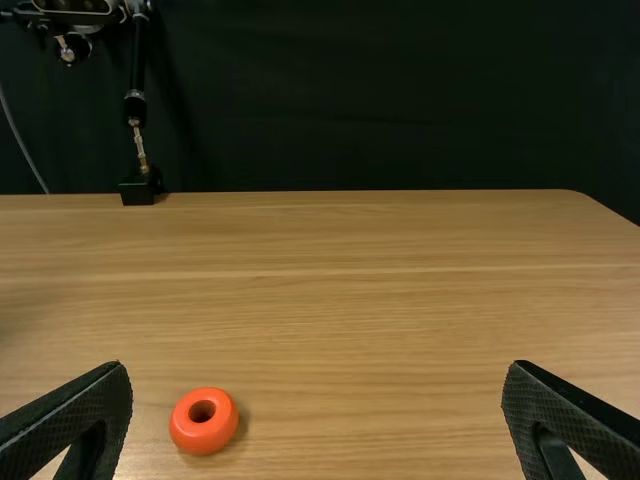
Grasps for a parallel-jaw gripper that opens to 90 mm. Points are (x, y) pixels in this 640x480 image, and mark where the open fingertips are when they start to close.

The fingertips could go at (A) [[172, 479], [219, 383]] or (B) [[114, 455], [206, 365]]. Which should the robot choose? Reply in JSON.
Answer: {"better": "A", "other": "misses"}

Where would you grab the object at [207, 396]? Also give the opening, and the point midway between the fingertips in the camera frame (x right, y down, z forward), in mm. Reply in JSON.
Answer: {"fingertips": [[154, 446], [253, 411]], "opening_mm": 65, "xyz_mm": [-71, 124, 256]}

